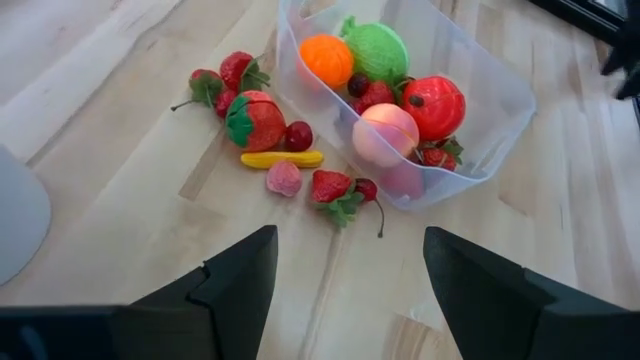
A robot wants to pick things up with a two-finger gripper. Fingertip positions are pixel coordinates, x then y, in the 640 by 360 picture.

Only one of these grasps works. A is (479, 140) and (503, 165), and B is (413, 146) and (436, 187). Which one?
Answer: A

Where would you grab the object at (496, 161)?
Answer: [[468, 145], [503, 177]]

